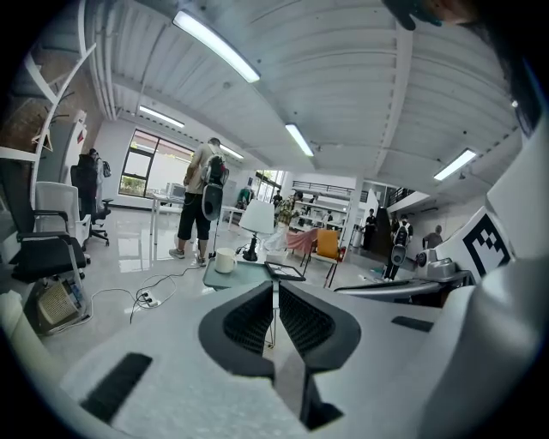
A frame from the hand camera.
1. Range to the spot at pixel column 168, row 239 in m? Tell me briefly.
2.01m, roughly.
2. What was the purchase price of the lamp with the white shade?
The photo cannot show its price.
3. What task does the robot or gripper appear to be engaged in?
The open gripper appears to be approaching a surface that holds a cup and a lamp, possibly to pick something up.
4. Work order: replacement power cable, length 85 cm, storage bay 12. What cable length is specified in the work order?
The work order specifies a cable length of 85 cm.
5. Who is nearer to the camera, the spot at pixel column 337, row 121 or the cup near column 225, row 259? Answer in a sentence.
The cup near column 225, row 259 is nearer.
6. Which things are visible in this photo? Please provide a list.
Gripper, lamp, cup, chairs, tables, people, backpack, cables, windows, ceiling lights, shelves, black-and-white marker.
